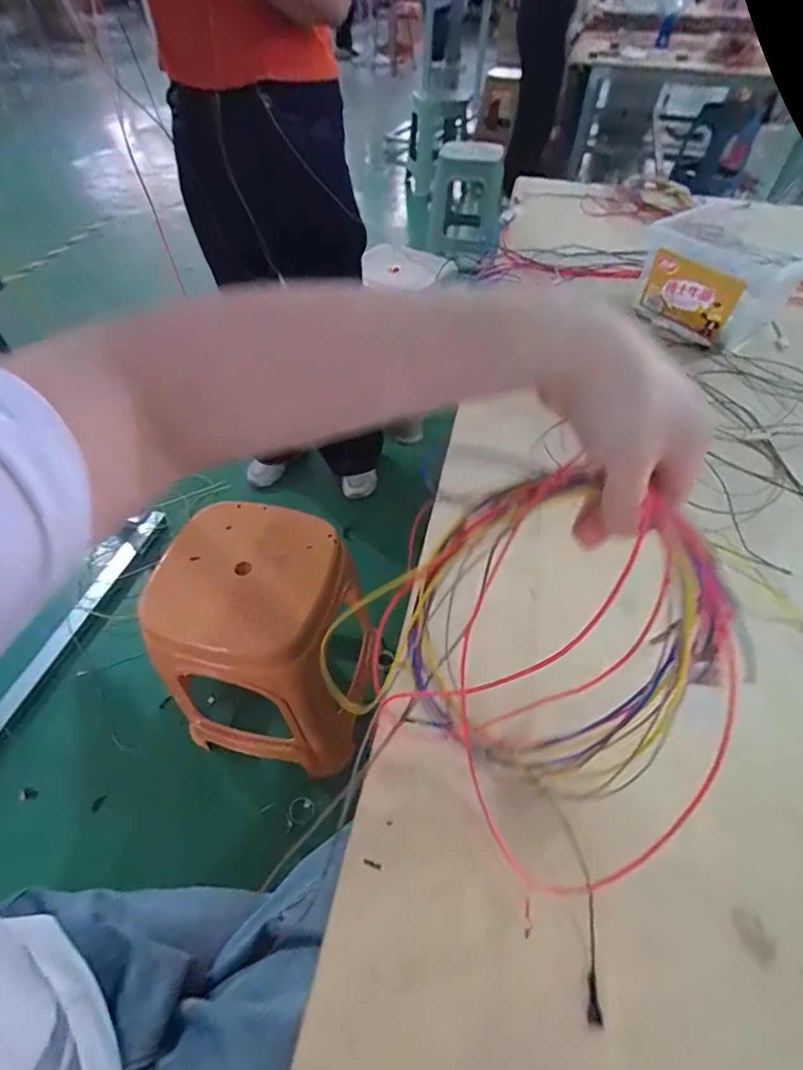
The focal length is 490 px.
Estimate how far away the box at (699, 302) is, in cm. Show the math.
Opposite edges: (645, 279), (731, 315)
Actual span ≈ 13.9 cm
Span in the image = √((731 - 645)² + (315 - 279)²) = 93 px
Distance from the camera = focal length × actual span / span in the image = 490 × 13.9 / 93 = 73.2 cm
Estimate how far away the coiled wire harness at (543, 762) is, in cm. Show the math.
Opposite edges: (441, 539), (705, 799)
Actual span ≈ 23.3 cm
Span in the image = √((705 - 441)² + (799 - 539)²) = 371 px
Distance from the camera = focal length × actual span / span in the image = 490 × 23.3 / 371 = 30.8 cm
